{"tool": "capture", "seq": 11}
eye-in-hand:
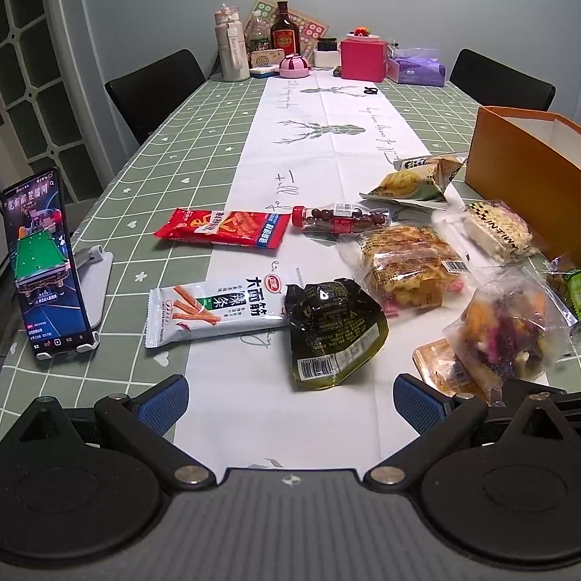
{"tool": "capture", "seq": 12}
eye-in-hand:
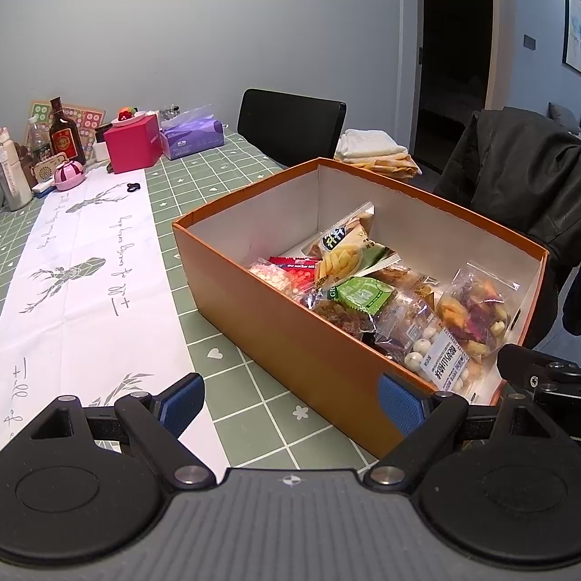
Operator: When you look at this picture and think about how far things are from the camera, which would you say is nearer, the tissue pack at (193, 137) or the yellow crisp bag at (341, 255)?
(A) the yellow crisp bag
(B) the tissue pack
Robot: (A) the yellow crisp bag
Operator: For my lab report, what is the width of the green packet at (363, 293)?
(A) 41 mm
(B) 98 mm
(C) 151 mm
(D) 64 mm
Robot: (A) 41 mm
